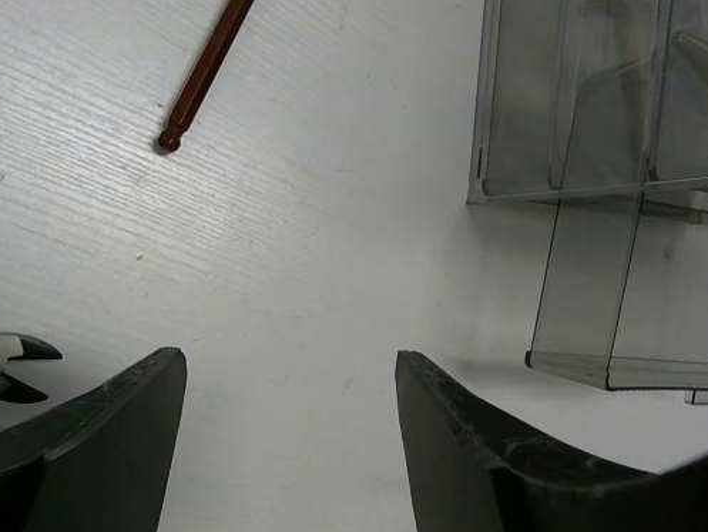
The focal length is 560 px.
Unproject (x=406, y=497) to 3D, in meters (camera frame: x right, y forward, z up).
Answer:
(0.032, 0.339, -0.142)

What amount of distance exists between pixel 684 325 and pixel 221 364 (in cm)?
41.9

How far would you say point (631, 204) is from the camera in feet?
0.907

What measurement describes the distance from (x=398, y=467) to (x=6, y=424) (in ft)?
0.705

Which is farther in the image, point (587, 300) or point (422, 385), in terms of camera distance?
point (587, 300)

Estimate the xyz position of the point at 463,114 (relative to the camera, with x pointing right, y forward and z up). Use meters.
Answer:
(0.066, 0.353, 0.092)

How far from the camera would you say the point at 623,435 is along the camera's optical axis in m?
0.460

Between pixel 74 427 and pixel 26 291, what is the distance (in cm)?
16.6

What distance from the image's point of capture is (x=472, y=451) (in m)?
0.081

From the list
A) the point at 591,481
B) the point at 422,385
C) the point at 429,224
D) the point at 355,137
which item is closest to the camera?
the point at 591,481

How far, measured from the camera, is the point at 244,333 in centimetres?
27.8

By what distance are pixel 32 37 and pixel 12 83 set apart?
0.021 m

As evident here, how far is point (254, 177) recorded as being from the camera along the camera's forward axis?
0.913 ft

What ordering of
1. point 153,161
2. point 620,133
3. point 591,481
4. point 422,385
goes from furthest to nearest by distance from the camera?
point 620,133
point 153,161
point 422,385
point 591,481

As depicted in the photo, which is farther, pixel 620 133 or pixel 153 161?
pixel 620 133

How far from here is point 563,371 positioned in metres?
0.295

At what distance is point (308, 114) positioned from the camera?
294 millimetres

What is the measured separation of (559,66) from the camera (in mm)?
312

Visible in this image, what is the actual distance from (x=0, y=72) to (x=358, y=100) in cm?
17.2

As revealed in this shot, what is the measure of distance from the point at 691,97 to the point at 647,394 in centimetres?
29.9

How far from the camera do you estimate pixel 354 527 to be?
0.318 metres

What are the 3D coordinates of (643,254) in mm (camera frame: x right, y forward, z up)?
(228, 462, 8)

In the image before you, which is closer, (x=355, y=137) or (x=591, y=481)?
(x=591, y=481)
